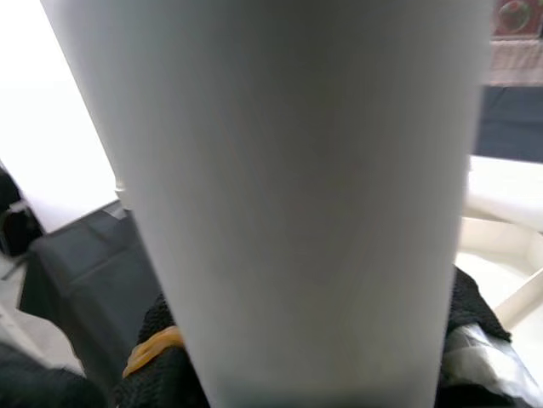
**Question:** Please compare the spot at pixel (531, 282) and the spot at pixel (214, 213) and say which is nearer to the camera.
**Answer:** spot at pixel (214, 213)

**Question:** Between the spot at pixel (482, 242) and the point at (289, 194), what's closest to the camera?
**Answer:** point at (289, 194)

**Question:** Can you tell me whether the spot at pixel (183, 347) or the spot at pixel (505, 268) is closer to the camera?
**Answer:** spot at pixel (183, 347)

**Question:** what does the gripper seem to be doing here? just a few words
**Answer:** holding or reaching around something large

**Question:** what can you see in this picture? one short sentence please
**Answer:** a big pale grey smooth object up close, black textured gripper parts with a tan band and some clear material, dark draped fabric or covering, a bright white panel, and some white and reddish things at the right.

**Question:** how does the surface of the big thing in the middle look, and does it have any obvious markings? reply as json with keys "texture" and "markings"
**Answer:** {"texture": "smooth and plain", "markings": "none obvious"}

